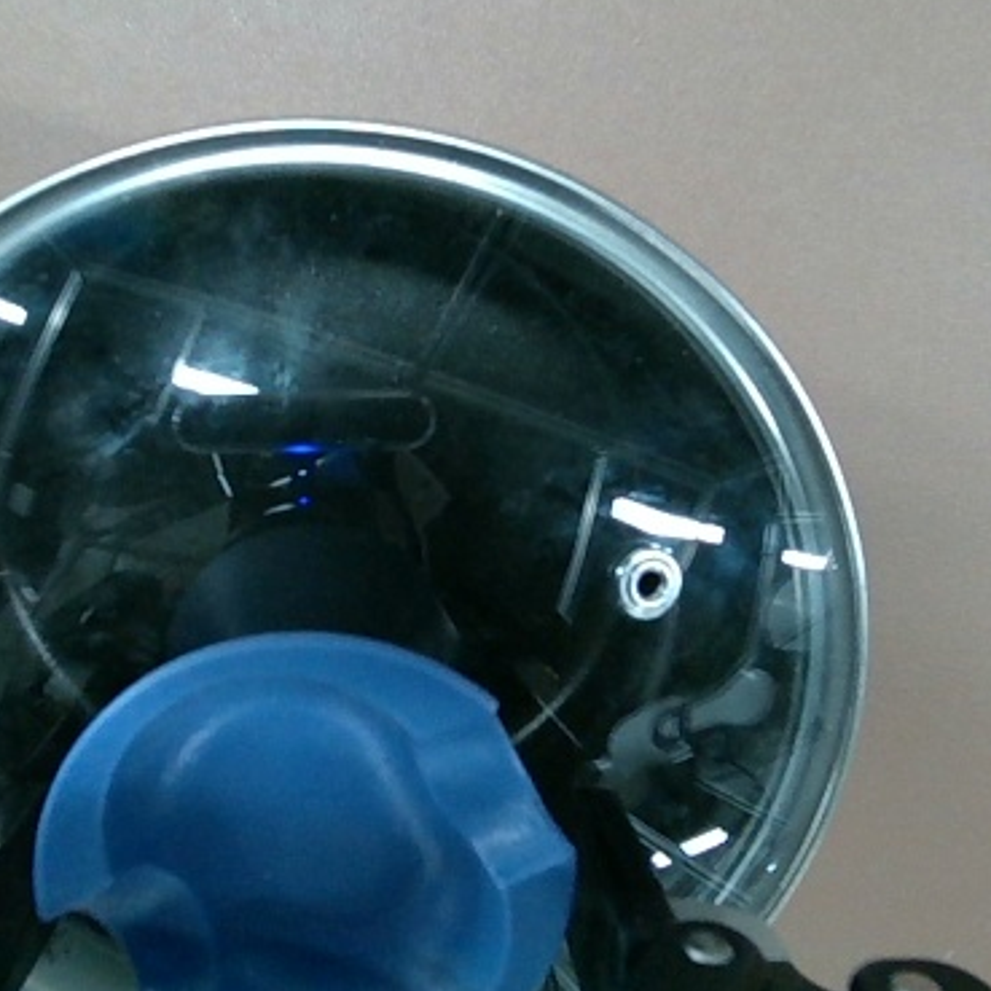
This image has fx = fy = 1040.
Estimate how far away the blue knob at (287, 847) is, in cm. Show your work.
Real size ≈ 6.0 cm
Endpoints: (36, 847), (570, 847)
Apparent size = 570 - 36 = 534 px
Depth = focal length * real size / apparent size = 1040 * 6.0 / 534 = 11.7 cm
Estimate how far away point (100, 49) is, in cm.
22.0
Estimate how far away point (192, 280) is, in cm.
15.4
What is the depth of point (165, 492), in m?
0.162
